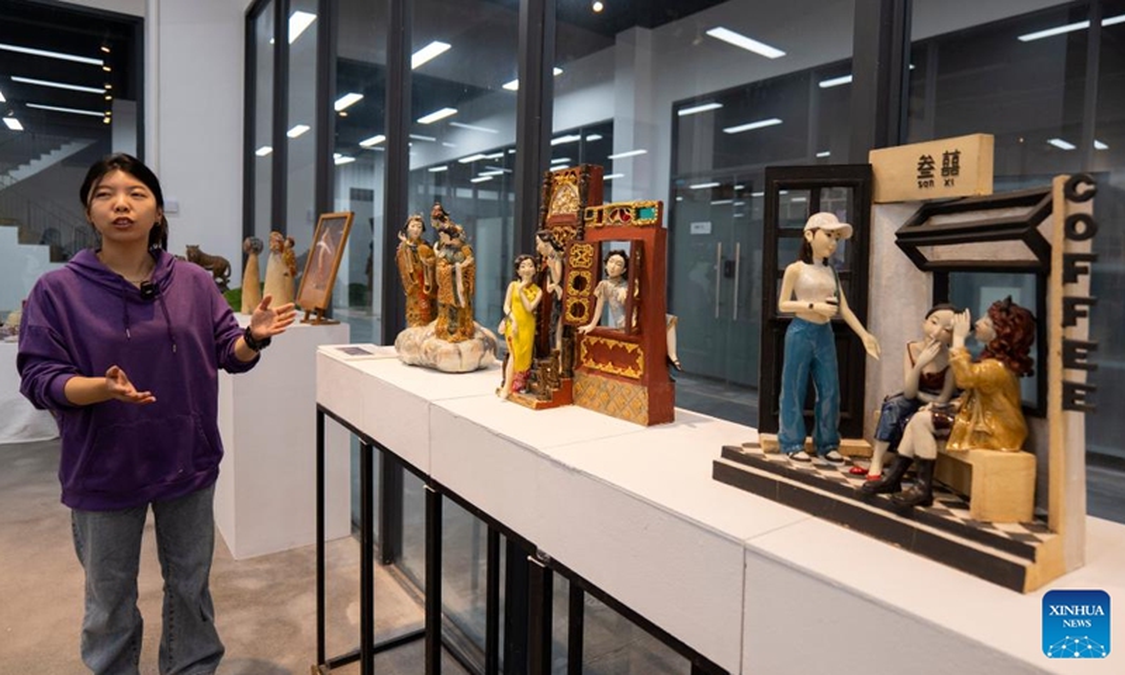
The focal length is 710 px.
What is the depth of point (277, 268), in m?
3.256
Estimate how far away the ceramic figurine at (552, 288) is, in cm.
155.9
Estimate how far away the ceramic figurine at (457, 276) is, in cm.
194.2
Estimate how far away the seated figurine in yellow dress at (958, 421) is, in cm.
78.3
